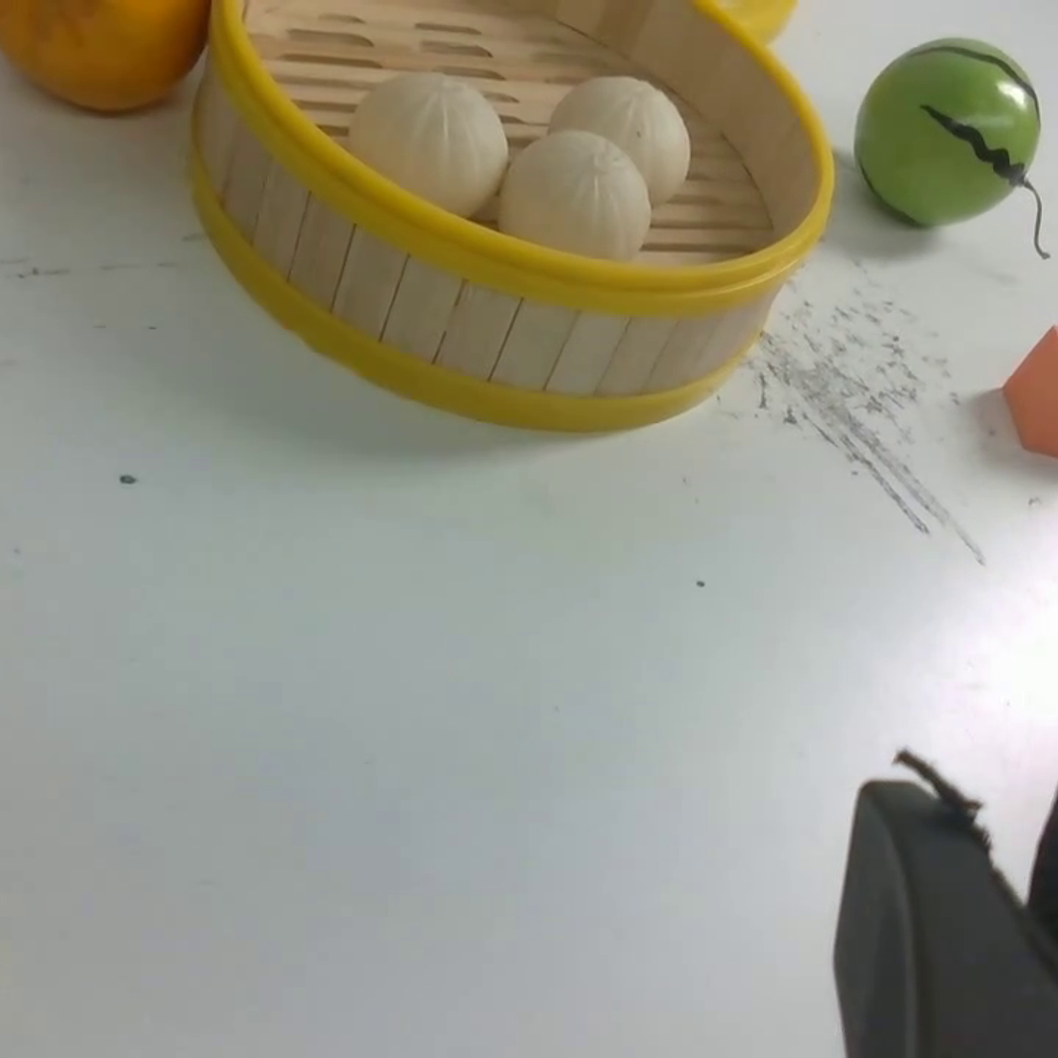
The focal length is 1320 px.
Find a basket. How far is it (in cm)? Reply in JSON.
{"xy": [525, 335], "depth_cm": 41.3}
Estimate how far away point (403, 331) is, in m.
0.42
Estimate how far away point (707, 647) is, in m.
0.41
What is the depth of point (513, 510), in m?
0.42
